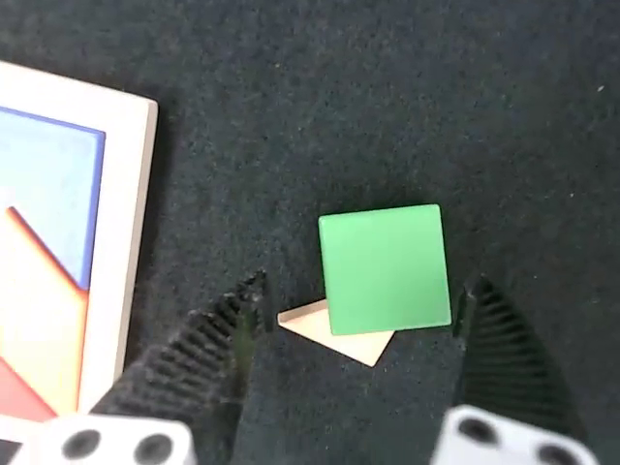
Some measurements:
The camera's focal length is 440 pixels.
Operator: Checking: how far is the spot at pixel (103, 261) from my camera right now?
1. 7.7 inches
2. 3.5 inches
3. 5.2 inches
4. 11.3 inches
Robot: 3.
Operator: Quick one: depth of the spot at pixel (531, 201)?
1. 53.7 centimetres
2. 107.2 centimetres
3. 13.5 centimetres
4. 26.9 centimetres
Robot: 3.
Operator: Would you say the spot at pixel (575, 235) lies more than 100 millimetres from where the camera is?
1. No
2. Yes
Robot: 2.
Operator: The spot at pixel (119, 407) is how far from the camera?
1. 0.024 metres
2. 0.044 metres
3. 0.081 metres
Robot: 3.
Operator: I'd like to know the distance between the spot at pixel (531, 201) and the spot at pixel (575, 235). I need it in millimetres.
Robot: 20 millimetres
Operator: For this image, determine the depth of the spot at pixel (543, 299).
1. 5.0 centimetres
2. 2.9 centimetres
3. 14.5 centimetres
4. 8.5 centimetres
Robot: 3.
